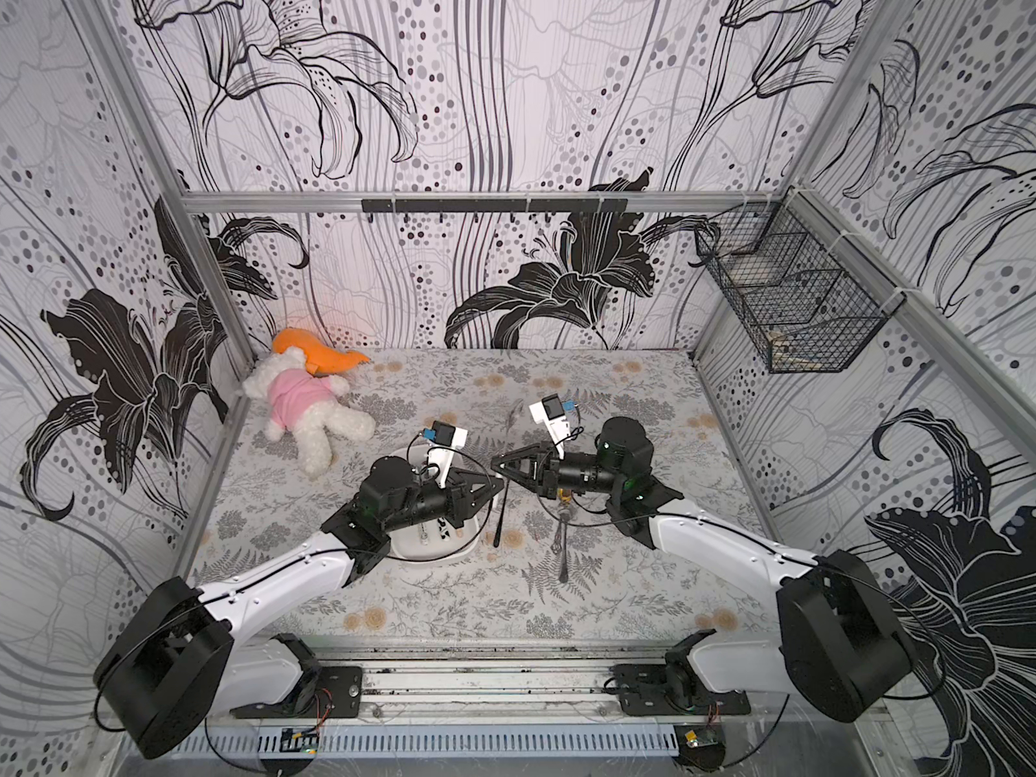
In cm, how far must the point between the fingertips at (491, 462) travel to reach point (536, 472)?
7.5
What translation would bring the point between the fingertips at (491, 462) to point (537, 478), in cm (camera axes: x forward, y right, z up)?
-3.8, 6.5, -1.8
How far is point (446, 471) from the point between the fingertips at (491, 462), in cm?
9.1
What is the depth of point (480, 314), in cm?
119.3
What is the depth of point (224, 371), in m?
1.162
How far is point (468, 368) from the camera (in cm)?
121.6
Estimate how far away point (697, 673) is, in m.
0.636
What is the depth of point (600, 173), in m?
0.920
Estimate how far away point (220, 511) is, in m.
0.964
